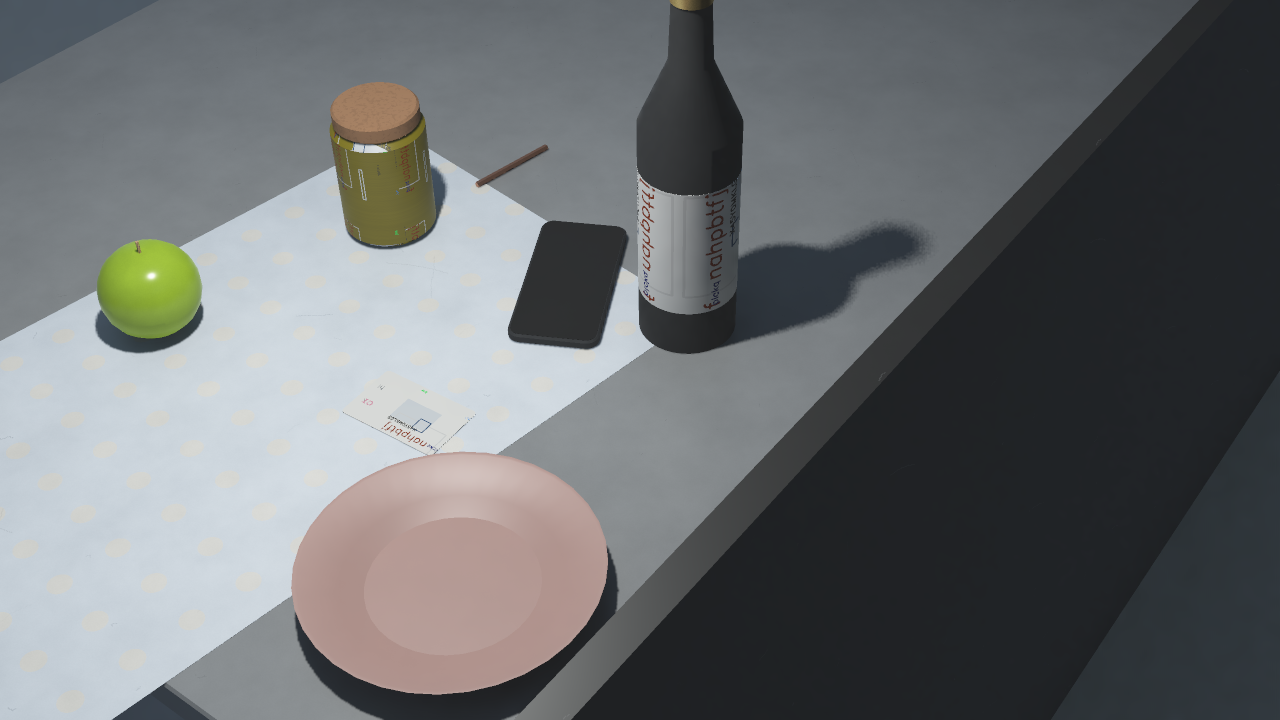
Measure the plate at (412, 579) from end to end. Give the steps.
True size ≈ 20.4 cm
Opposite edges: (294, 604), (605, 541)
Size in the image = sqrt((605 - 294)^2 + (604 - 541)^2) = 317 px
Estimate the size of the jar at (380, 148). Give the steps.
True size ≈ 13.2 cm
Opposite edges: (371, 83), (394, 245)
Size in the image = sqrt((394 - 371)^2 + (245 - 83)^2) = 164 px
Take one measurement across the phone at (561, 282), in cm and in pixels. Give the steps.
True size ≈ 7.3 cm
Opposite edges: (526, 273), (610, 295)
Size in the image = sqrt((610 - 526)^2 + (295 - 273)^2) = 87 px
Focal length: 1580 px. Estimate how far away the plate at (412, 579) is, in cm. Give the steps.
Depth = focal length * true size / size in the image = 1580 * 20.4 / 317 = 101.7 cm
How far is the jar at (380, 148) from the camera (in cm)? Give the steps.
Depth = focal length * true size / size in the image = 1580 * 13.2 / 164 = 127.2 cm
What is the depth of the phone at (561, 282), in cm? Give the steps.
Depth = focal length * true size / size in the image = 1580 * 7.3 / 87 = 132.6 cm
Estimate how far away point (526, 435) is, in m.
1.155
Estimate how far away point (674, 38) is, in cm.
106.6
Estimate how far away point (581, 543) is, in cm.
105.5
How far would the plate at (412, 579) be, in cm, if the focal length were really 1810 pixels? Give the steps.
Depth = focal length * true size / size in the image = 1810 * 20.4 / 317 = 116.5 cm
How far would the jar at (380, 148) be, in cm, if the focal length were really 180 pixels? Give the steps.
Depth = focal length * true size / size in the image = 180 * 13.2 / 164 = 14.5 cm
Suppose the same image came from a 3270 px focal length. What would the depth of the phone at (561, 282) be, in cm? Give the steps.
Depth = focal length * true size / size in the image = 3270 * 7.3 / 87 = 274.4 cm
